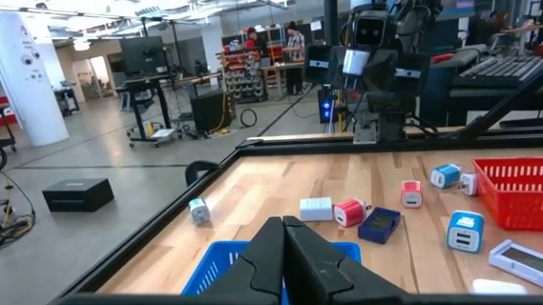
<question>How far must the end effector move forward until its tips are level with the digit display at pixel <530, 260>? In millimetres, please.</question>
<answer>162mm more.</answer>
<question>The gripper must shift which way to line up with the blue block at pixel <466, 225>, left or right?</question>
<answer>Right, judging by the image.</answer>
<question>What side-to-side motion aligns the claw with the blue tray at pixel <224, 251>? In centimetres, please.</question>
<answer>Should be 4.2cm left.</answer>
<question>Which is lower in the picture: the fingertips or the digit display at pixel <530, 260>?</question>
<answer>The digit display at pixel <530, 260> is lower in the picture.</answer>
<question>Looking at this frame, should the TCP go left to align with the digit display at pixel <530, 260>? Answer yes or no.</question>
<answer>no</answer>
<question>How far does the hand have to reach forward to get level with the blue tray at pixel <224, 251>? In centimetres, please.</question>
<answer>About 18.8cm along the axis.</answer>
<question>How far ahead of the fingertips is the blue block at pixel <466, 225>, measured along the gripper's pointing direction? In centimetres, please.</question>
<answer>About 20.9cm, forward only.</answer>
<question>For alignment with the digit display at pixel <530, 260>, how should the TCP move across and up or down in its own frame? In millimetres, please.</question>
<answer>The gripper should go 265mm right and 130mm down.</answer>
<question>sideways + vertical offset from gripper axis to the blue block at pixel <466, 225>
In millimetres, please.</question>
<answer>It's 228mm right and 116mm down in the gripper's frame.</answer>
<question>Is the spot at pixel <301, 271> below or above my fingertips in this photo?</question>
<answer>In the photo, the spot at pixel <301, 271> is below the fingertips.</answer>
